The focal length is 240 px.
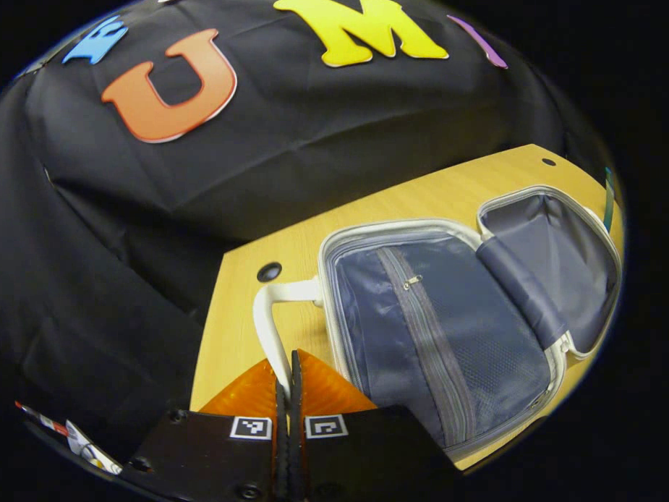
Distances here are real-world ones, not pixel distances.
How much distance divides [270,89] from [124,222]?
18.59 inches

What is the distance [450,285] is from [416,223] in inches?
3.47

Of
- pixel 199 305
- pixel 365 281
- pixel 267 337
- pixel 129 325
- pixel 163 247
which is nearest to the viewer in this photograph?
pixel 267 337

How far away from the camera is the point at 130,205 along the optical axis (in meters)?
0.36

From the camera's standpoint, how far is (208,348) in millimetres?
306

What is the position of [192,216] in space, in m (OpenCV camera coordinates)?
(-0.311, -0.091, 0.434)

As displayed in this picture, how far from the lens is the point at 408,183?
0.52m

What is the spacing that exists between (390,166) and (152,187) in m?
0.53

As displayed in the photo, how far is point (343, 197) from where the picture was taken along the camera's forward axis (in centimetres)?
50.2

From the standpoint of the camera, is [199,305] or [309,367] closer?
[309,367]

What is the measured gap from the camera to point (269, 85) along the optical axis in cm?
31.1

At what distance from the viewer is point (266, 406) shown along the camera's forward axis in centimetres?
7.2

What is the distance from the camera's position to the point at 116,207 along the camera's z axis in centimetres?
34.1

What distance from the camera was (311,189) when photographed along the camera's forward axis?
0.47 m

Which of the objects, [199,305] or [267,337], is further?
[199,305]

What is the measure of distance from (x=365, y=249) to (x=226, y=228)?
0.37m

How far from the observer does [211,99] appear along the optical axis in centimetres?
29.6

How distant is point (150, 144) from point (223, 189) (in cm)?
20.9

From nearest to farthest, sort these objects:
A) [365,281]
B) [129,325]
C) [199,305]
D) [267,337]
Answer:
[267,337]
[365,281]
[129,325]
[199,305]

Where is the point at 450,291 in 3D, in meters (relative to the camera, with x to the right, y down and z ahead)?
(0.117, 0.043, 0.204)

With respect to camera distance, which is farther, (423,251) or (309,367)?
(423,251)

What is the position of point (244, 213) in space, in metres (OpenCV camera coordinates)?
(-0.195, -0.096, 0.467)

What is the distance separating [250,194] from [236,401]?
0.45 meters
